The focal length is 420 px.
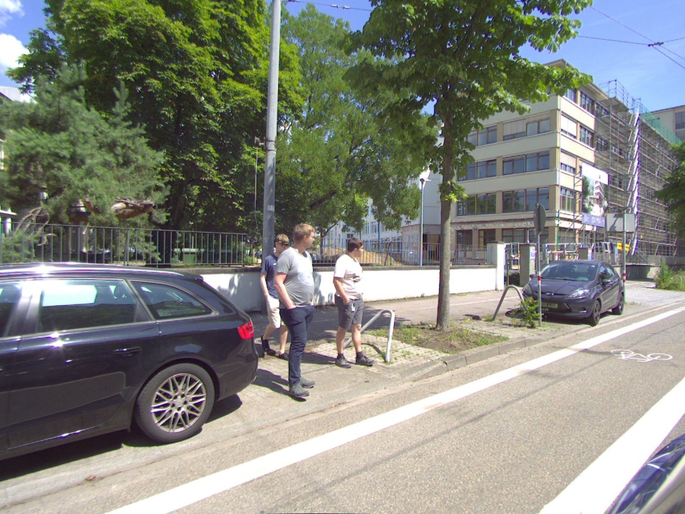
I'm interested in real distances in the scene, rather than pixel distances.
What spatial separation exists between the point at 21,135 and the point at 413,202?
53.1ft

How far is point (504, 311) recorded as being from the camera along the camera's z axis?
37.5 ft

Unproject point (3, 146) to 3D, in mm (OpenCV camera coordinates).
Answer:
(-7984, -2507, 9538)

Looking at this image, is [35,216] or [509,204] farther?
[509,204]

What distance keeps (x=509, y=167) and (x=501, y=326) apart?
4629cm

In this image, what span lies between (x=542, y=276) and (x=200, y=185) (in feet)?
48.2

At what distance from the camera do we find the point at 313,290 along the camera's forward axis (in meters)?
5.08

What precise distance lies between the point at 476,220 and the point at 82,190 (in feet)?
158

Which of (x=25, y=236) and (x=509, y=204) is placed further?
(x=509, y=204)

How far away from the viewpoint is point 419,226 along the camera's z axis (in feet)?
220

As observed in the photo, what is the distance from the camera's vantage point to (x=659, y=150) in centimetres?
7078

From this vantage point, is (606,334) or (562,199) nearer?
(606,334)

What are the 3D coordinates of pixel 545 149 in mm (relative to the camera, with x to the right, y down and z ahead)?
(21405, -11006, 46257)

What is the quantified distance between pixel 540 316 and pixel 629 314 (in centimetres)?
320

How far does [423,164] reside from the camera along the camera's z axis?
8284 millimetres

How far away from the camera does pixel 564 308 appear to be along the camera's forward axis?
1027 cm

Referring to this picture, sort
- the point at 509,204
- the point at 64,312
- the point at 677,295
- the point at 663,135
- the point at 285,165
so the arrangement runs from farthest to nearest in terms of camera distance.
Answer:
the point at 663,135
the point at 509,204
the point at 677,295
the point at 285,165
the point at 64,312

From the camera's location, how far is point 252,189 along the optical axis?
20812 millimetres

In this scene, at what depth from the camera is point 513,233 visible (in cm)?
4883

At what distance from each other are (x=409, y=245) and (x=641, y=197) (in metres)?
57.9

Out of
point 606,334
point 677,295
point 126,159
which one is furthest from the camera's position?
point 677,295

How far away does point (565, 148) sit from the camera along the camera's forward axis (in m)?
46.6

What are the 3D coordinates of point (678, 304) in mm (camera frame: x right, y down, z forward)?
(11117, 1502, 14808)
